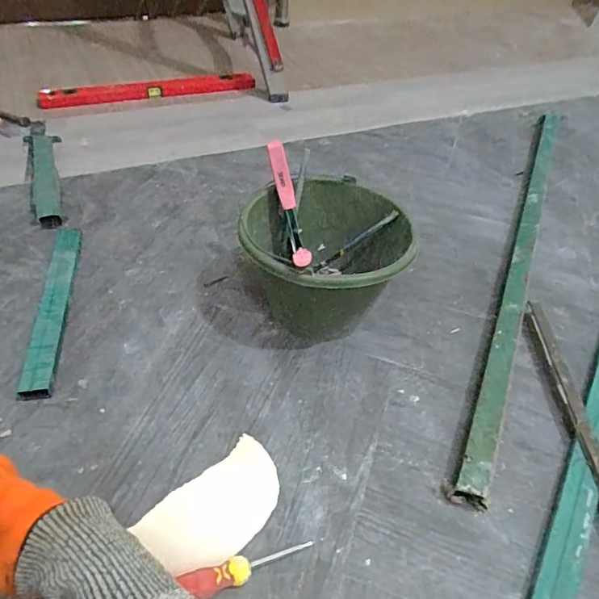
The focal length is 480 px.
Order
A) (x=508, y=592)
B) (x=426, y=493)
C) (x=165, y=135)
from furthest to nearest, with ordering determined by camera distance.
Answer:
(x=165, y=135)
(x=426, y=493)
(x=508, y=592)

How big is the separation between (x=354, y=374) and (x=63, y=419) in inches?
15.62

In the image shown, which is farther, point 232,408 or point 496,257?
point 496,257

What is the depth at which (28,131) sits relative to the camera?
1199 millimetres

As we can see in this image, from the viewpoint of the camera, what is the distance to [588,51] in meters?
1.741

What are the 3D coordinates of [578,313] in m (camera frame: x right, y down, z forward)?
(0.471, 0.024, 0.816)

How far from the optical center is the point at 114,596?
0.764 feet

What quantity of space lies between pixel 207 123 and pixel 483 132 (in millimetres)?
752

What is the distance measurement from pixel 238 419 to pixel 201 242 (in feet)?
1.282

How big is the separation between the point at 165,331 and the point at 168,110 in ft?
2.668

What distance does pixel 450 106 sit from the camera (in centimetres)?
142.3

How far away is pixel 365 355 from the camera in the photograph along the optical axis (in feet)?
2.404

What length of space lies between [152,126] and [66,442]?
2.985 feet

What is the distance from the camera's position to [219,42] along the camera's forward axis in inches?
66.79

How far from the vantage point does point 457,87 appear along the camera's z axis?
4.909 feet

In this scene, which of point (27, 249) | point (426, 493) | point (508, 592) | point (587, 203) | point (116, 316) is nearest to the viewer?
point (508, 592)

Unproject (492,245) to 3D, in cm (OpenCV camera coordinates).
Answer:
(38.1, -10.7, 95.3)

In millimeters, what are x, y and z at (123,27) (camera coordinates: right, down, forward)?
(-625, -967, 1719)

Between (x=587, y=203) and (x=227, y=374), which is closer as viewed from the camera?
(x=227, y=374)

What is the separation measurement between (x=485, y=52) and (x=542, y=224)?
1030mm

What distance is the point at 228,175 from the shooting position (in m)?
1.084

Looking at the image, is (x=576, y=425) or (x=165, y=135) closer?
(x=576, y=425)

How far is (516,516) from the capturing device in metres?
0.571
